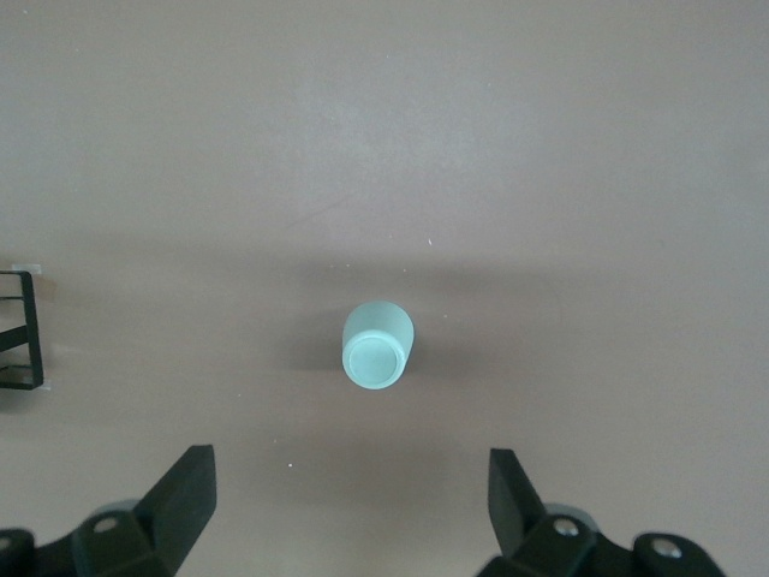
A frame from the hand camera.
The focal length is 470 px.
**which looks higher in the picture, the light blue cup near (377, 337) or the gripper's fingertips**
the light blue cup near (377, 337)

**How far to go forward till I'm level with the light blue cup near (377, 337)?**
about 25.0 centimetres

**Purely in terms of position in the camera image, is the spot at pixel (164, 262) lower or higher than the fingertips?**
higher

